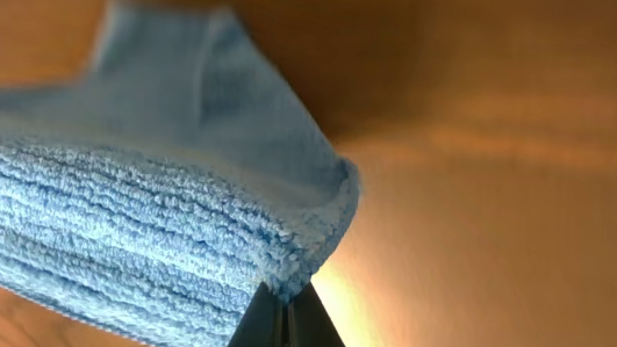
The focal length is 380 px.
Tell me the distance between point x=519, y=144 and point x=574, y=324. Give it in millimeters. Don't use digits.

One hundred fourteen millimetres

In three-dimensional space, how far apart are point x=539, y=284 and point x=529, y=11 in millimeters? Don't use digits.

One hundred sixty-nine millimetres

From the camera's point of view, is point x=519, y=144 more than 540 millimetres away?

No

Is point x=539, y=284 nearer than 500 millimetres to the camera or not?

Yes

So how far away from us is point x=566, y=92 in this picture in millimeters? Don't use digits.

Two hundred thirty-three millimetres

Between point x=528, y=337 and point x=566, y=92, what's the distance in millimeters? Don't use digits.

One hundred fifty-four millimetres

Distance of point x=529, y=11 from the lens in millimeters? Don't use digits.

Two hundred thirty-five millimetres

